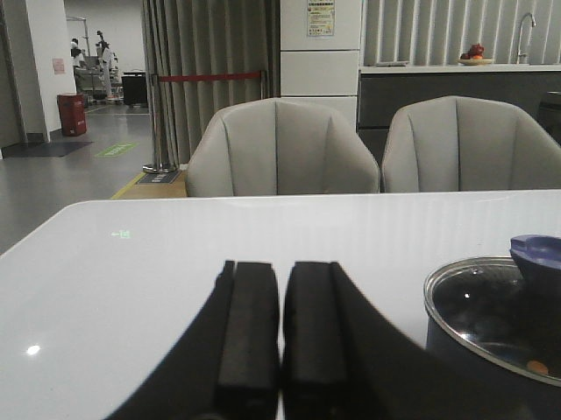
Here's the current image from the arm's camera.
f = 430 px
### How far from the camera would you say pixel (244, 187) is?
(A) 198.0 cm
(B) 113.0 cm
B

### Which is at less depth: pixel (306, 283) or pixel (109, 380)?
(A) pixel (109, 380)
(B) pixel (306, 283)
B

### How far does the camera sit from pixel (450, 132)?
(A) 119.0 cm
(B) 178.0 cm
A

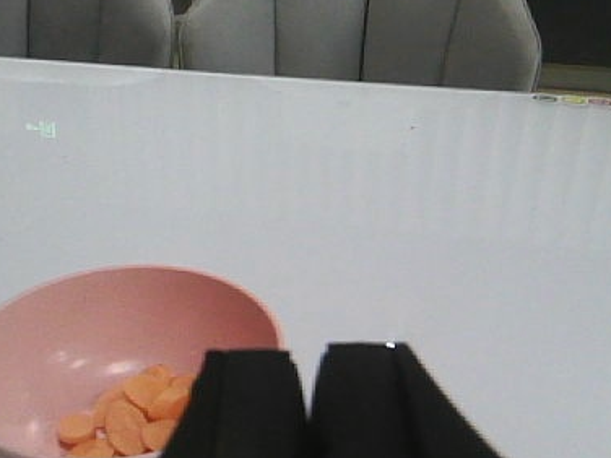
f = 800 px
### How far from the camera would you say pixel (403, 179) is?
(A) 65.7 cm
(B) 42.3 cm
A

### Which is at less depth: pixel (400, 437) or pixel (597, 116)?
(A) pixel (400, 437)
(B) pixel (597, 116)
A

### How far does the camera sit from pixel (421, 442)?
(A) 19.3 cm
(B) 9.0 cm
B

